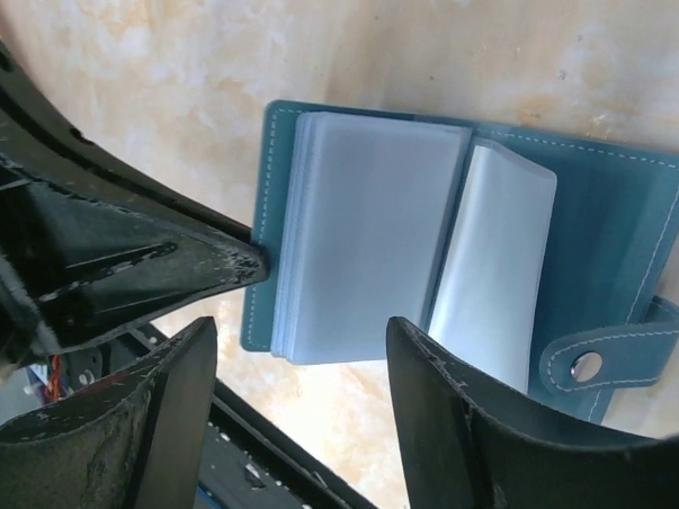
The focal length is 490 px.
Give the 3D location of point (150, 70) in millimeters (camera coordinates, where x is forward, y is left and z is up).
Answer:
(291, 116, 112)

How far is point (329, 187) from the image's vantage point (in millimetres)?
165

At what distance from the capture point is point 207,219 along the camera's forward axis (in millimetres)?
177

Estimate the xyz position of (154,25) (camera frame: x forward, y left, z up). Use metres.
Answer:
(0.281, 0.109, 0.135)

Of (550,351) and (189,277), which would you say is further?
(189,277)

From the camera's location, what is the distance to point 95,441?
0.061 meters

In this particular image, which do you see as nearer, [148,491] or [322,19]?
[148,491]

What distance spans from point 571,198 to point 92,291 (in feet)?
0.558

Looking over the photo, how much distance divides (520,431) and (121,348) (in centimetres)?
36.9

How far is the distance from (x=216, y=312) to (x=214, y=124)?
114 millimetres

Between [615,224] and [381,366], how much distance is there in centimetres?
12.2

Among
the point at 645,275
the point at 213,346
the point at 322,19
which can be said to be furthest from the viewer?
the point at 322,19

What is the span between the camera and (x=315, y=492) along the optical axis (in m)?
0.287

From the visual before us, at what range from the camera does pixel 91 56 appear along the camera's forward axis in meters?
0.322

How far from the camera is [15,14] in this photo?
0.368 m

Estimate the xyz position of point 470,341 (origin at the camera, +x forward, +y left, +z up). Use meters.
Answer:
(0.174, -0.046, -0.031)

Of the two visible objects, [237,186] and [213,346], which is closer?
[213,346]

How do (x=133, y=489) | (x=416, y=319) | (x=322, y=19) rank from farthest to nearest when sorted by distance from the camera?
1. (x=322, y=19)
2. (x=416, y=319)
3. (x=133, y=489)

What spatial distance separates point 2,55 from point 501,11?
0.172 metres

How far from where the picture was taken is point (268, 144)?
166 millimetres

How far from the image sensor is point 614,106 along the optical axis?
0.164 m

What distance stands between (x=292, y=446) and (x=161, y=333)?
0.412 ft

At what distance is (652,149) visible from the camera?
16.0 cm
